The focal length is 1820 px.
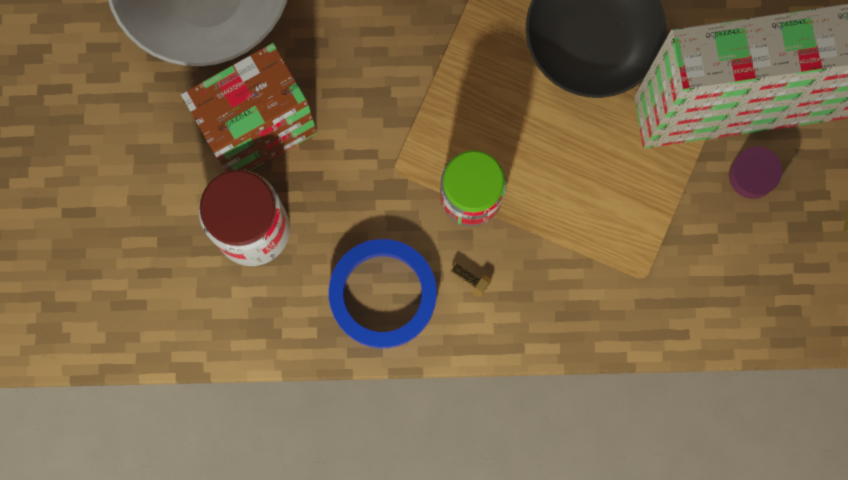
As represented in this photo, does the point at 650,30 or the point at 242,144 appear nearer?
the point at 242,144

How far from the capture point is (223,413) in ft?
8.233

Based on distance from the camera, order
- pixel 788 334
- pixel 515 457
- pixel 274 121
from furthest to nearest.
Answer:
pixel 515 457 > pixel 788 334 > pixel 274 121

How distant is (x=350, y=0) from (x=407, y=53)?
0.078m

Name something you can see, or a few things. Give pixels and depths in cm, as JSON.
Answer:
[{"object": "jar", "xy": [244, 217], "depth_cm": 162.7}]

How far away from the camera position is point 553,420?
250.8 cm

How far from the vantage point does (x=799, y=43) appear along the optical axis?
1.517m

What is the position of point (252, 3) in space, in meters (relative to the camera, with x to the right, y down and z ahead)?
(-0.170, -0.234, 1.797)

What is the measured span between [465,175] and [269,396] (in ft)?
2.992

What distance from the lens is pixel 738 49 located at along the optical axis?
1516mm

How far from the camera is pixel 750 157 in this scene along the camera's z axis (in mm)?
1756

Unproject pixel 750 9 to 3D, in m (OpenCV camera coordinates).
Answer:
(0.324, -0.229, 1.803)

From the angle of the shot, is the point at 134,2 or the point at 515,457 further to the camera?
the point at 515,457

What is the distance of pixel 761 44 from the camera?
151.7 centimetres

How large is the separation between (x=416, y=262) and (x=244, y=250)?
0.610 feet

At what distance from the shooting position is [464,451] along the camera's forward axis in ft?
8.211

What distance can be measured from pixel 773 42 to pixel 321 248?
49.9 cm

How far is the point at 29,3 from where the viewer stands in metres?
1.804
